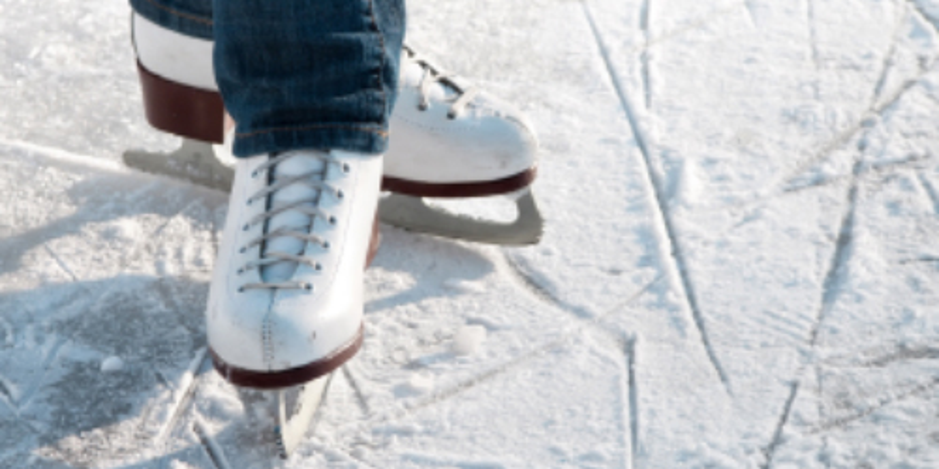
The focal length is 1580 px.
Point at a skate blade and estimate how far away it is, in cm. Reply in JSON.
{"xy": [464, 224], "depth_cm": 110.9}
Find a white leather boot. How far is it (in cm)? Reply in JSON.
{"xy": [292, 267], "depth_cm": 93.0}
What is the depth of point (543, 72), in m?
1.32
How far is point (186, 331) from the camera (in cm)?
101.5
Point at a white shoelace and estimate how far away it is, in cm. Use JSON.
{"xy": [297, 207], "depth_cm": 95.1}
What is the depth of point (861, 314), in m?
1.01
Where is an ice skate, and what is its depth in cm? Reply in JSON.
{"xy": [414, 158], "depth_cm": 108.1}
